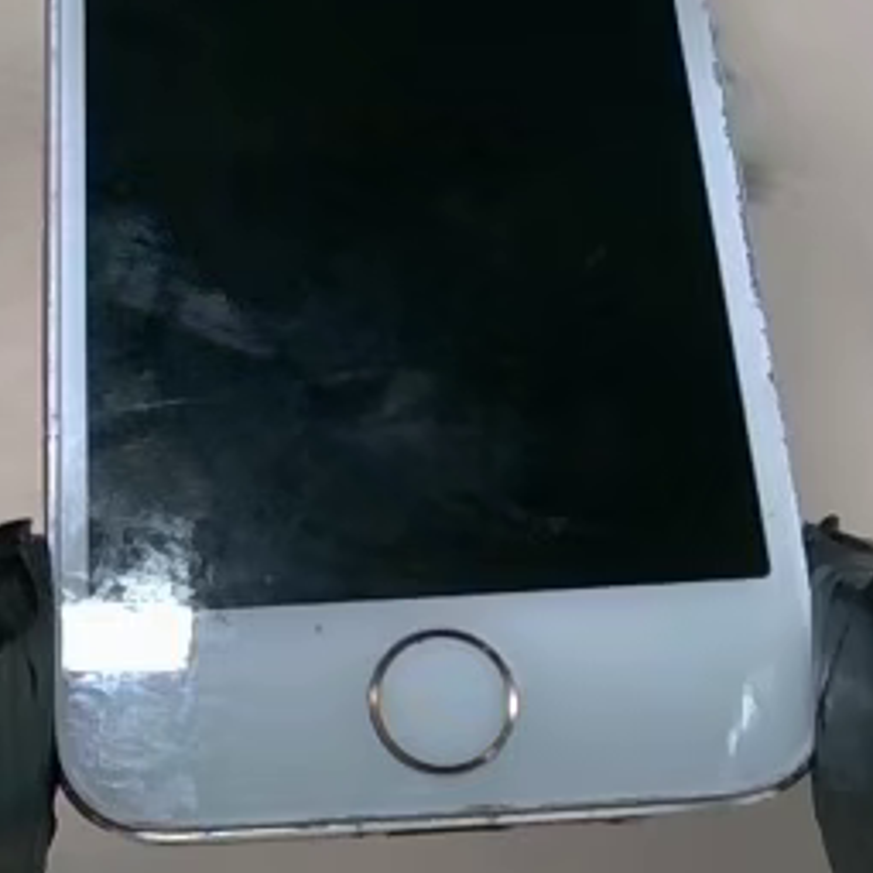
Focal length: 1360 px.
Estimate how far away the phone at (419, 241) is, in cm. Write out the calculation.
Real size: about 5.4 cm
Opposite edges: (49, 257), (740, 228)
Size in the image = sqrt((740 - 49)^2 + (257 - 228)^2) = 692 px
Distance = focal length * real size / size in the image = 1360 * 5.4 / 692 = 10.6 cm
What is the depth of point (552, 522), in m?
0.097
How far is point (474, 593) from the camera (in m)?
0.096
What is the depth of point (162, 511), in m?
0.099
